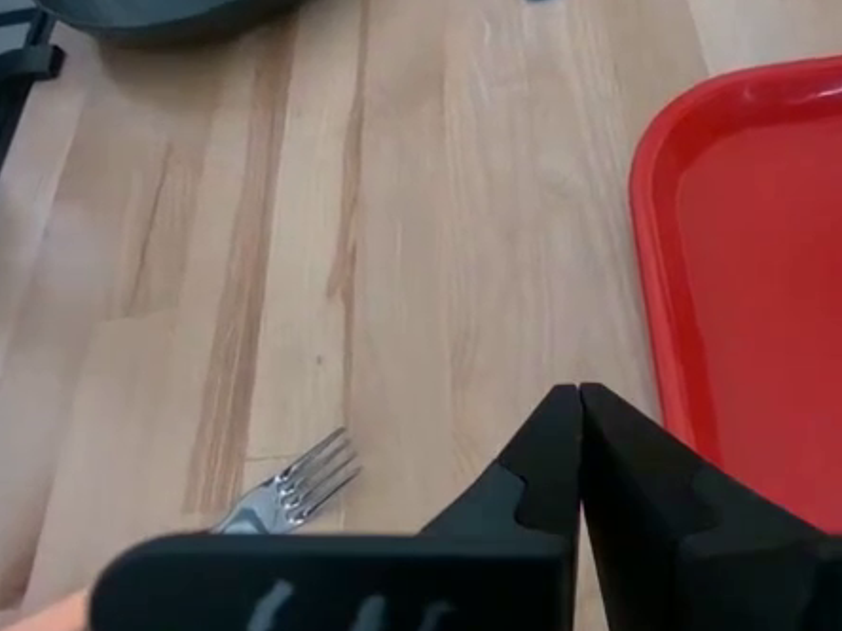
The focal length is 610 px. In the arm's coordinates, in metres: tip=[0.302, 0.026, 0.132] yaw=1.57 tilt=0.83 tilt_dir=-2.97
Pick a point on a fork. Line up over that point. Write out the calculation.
Fork: at (277, 506)
Spot straight below the gripper: (609, 510)
Gap right in the picture ≈ -0.137 m
Gap up in the picture ≈ 0.004 m
Picture right, in the arm's axes = (cos(yaw), sin(yaw)) = (cos(1.57), sin(1.57)) = (0.001, 1.000)
Picture up, in the arm's axes = (-sin(yaw), cos(yaw)) = (-1.000, 0.001)
Move = gap right × picture right + gap up × picture up = -0.137 × (0.001, 1.000) + 0.004 × (-1.000, 0.001) = (-0.004, -0.137) m
New position = tip + move = (0.302, 0.026) + (-0.004, -0.137) = (0.298, -0.111) m
Distance to move = √((-0.004)² + (-0.137)²) = 0.137 m
Lined up already (within 0.02 m)? 0.137 ≥ 0.02, so no
